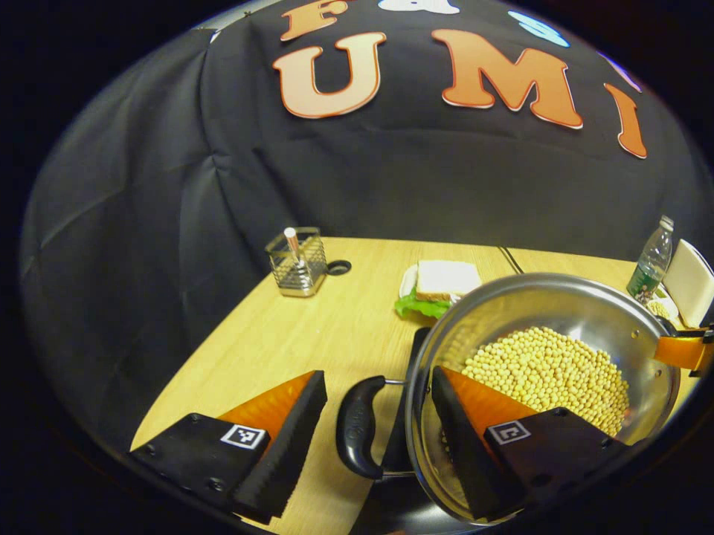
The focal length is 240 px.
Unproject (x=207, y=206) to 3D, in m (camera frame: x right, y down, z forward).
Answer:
(-0.462, -0.210, 0.605)

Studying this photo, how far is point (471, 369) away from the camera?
181 mm

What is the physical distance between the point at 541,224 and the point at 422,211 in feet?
1.031

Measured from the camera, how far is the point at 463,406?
90 mm

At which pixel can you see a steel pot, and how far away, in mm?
[548, 296], 184 mm

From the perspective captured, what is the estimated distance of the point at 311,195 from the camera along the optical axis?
607mm

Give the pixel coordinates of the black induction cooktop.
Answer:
(388, 513)

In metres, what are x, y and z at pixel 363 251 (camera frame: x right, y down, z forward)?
(0.015, -0.045, 0.584)

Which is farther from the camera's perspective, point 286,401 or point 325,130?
point 325,130

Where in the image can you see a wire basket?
(299, 259)

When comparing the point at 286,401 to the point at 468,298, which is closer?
the point at 286,401

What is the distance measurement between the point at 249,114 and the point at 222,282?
590 mm

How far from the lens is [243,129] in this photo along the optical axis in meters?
0.518

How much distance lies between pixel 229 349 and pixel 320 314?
0.186 metres

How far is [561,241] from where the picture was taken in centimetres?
45.4

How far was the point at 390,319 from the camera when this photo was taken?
393 millimetres

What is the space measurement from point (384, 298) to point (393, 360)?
0.149 m

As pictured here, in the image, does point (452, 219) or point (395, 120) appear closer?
point (395, 120)

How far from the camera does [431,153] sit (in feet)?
1.474

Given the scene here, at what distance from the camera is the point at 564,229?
43.2cm
